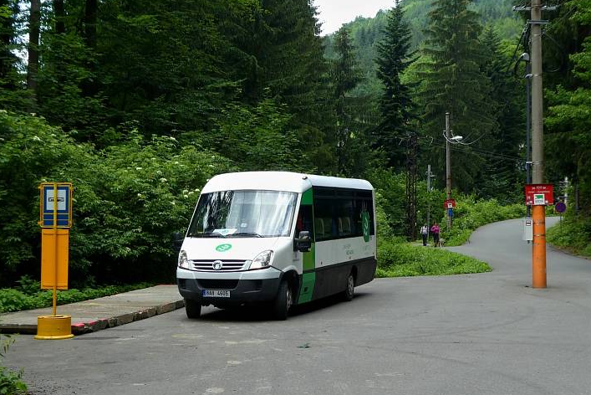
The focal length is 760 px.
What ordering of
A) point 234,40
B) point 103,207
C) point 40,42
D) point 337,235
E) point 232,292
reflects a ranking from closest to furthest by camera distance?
point 232,292, point 337,235, point 103,207, point 40,42, point 234,40

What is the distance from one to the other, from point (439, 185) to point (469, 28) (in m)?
15.4

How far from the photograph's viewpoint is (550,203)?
63.5ft

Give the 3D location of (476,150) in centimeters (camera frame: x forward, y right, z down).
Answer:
(7853, 1869, -487)

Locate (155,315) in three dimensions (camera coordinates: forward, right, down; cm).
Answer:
(1512, -275, 231)

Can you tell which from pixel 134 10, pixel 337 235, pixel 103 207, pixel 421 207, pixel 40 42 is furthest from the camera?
pixel 421 207

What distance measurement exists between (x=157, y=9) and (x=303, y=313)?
21230mm

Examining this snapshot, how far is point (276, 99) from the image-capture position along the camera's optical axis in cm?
4158

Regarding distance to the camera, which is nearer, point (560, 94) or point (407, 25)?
point (560, 94)

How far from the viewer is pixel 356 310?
618 inches

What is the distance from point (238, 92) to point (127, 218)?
18.1 metres

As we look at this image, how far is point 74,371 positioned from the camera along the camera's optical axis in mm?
8964

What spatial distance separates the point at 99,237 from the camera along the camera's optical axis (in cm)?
1937

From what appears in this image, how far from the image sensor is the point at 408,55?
76.7 metres

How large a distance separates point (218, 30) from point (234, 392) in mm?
34315

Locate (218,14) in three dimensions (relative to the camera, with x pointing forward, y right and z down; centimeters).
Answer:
(3972, -400, -950)

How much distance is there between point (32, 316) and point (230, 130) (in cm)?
1856

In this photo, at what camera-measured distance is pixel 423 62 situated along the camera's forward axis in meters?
75.8

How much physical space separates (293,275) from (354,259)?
3952mm

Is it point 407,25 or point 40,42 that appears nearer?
point 40,42

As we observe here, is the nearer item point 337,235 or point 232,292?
point 232,292

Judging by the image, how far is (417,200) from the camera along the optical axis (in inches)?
2775

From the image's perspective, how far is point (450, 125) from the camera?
233ft
